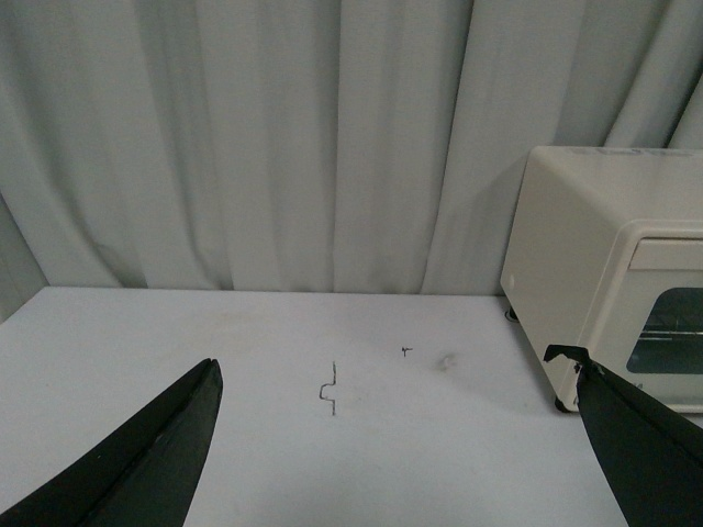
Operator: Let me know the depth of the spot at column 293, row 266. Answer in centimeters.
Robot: 56.4 centimeters.
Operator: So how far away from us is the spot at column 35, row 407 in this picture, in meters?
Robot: 0.411 meters.
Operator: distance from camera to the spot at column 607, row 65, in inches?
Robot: 17.5 inches.
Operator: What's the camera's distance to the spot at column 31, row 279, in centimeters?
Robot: 56.0 centimeters.
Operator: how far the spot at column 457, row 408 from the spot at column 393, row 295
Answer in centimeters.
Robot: 19.4 centimeters.
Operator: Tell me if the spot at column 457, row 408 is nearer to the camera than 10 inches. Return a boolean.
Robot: False
